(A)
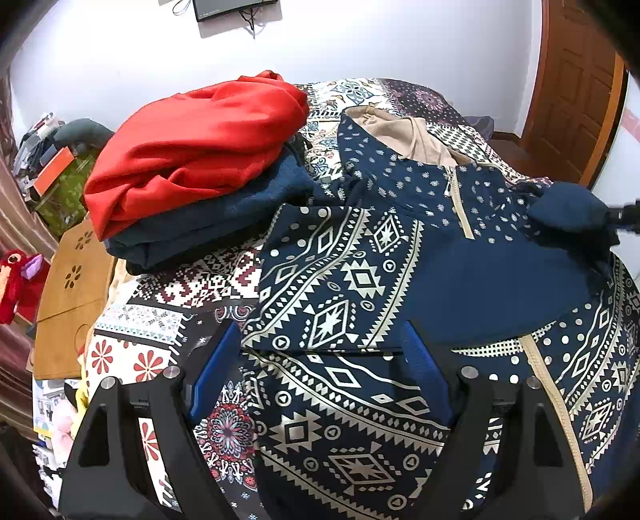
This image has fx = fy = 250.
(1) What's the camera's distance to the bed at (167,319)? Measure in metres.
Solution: 0.22
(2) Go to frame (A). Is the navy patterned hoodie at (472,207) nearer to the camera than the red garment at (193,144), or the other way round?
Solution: red garment
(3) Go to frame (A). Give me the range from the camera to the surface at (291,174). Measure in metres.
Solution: 0.21
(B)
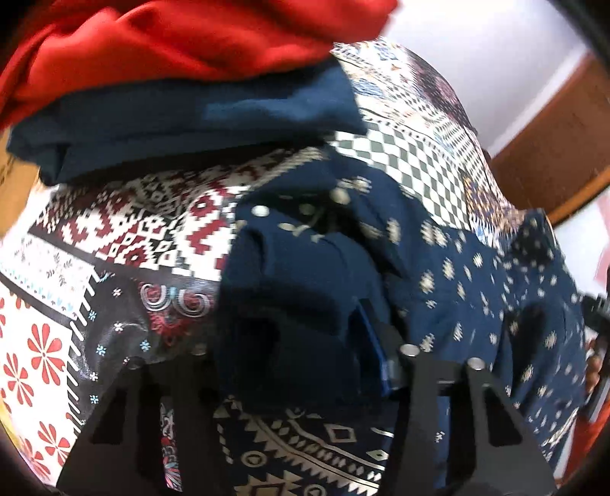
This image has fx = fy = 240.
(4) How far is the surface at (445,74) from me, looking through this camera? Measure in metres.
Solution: 0.98
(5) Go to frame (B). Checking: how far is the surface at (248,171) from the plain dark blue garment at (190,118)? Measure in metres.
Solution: 0.07
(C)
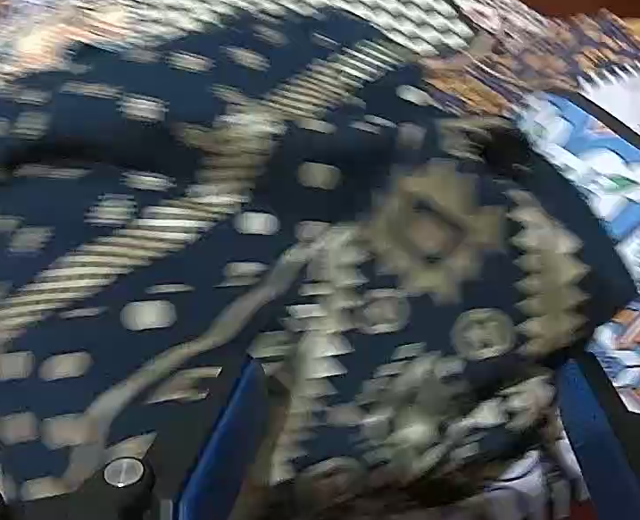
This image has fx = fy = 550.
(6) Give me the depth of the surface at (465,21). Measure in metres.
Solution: 0.44
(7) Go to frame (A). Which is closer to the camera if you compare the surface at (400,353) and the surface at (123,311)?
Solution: surface at (400,353)
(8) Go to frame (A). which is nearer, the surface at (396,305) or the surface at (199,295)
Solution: surface at (396,305)
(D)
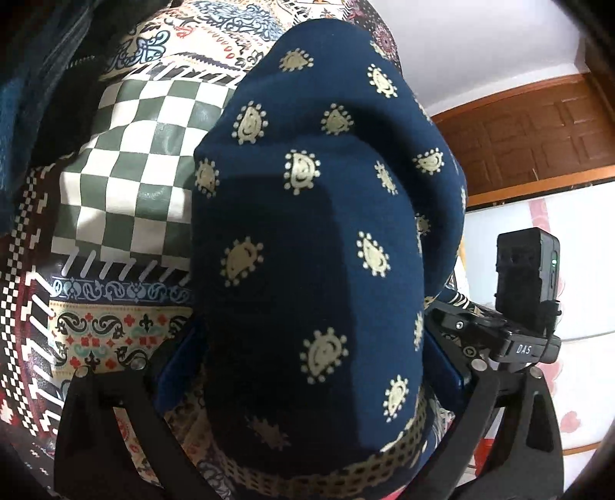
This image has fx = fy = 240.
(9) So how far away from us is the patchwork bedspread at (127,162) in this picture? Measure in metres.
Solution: 0.07
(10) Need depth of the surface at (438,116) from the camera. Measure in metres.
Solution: 1.57
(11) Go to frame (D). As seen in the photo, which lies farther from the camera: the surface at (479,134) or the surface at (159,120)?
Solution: surface at (479,134)
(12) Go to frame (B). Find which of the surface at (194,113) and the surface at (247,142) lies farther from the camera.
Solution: surface at (247,142)
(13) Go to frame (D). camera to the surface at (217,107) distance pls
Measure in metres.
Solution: 0.10
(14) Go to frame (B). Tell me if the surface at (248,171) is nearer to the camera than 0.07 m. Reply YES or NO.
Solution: NO.
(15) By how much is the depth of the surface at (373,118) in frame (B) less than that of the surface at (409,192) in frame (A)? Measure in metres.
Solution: 0.07
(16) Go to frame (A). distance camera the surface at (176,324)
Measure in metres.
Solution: 0.22
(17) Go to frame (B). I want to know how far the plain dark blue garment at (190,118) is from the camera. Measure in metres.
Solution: 0.09
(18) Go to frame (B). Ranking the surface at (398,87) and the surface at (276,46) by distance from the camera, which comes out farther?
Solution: surface at (398,87)
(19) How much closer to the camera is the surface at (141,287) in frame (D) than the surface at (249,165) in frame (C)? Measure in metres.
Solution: 0.09
